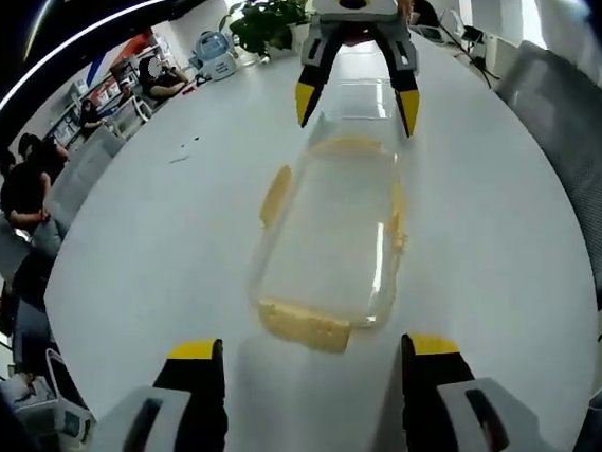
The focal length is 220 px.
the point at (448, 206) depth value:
167 mm
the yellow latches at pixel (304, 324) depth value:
140 mm
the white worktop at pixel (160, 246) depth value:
235 mm
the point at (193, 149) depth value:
353 mm
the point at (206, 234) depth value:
221 mm
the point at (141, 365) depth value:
153 mm
